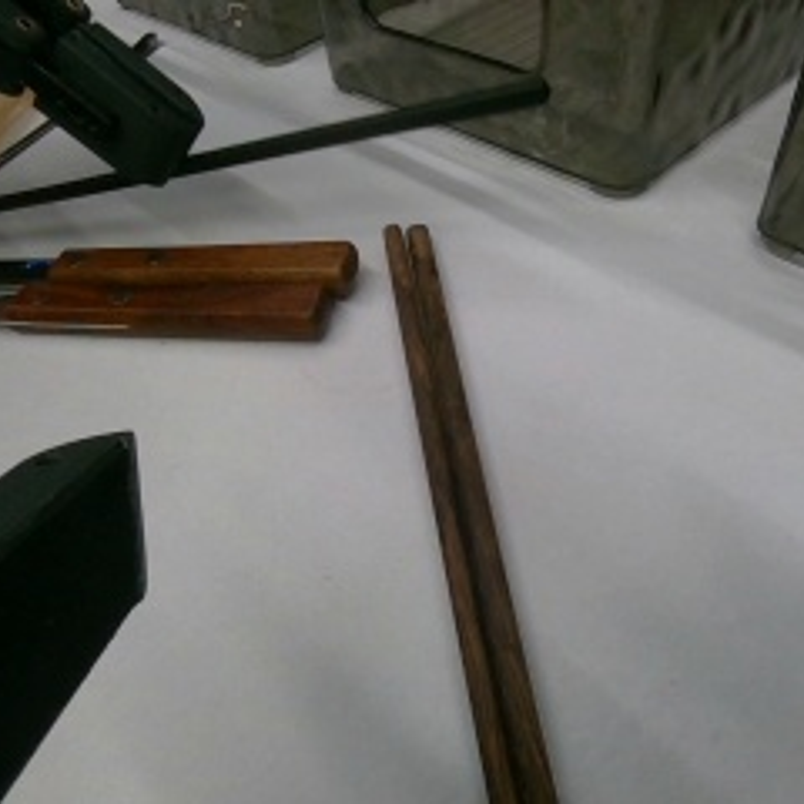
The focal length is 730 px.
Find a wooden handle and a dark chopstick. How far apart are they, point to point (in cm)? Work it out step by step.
Wooden handle: pixel (319, 259), depth ≈ 20.7 cm
Dark chopstick: pixel (487, 624), depth ≈ 14.2 cm
Offset in the image plane ≈ 9.3 cm
Depth offset = 20.7 - 14.2 = 6.5 cm
Total distance = √(offset in the image plane² + depth offset²) = √(9.3² + 6.5²) = 11.3 cm
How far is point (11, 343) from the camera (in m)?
0.22
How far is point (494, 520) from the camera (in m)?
0.16
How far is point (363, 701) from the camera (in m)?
0.14
